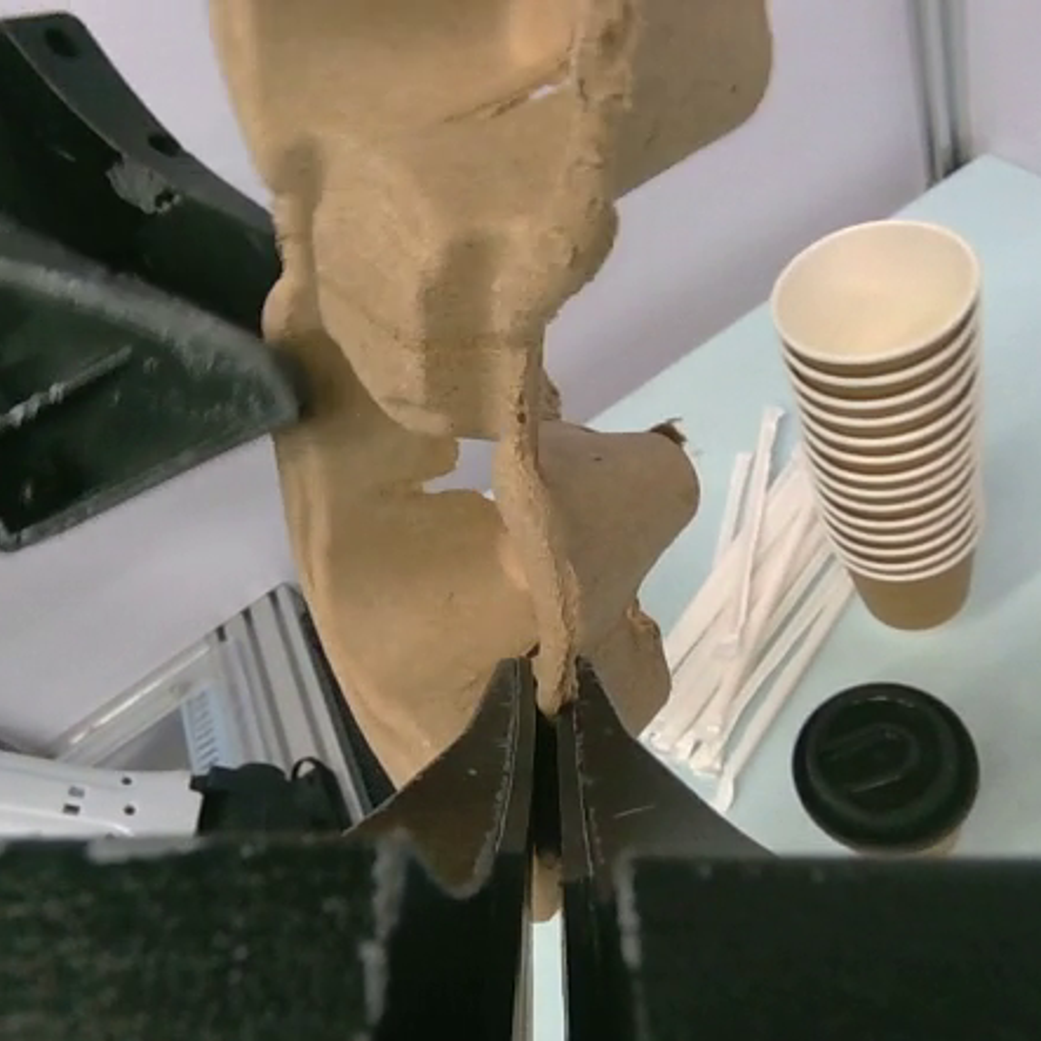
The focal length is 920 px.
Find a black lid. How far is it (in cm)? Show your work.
Position in the image: (884, 753)
Edge pixels: (793, 767), (978, 767)
Size in pixels = 978 - 793 = 185 px
True size ~ 8.7 cm
Distance from the camera = focal length * true size / size in pixels = 920 * 8.7 / 185 = 43.3 cm
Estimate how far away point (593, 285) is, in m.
0.783
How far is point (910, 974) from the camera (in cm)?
3.1
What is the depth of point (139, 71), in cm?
55.3
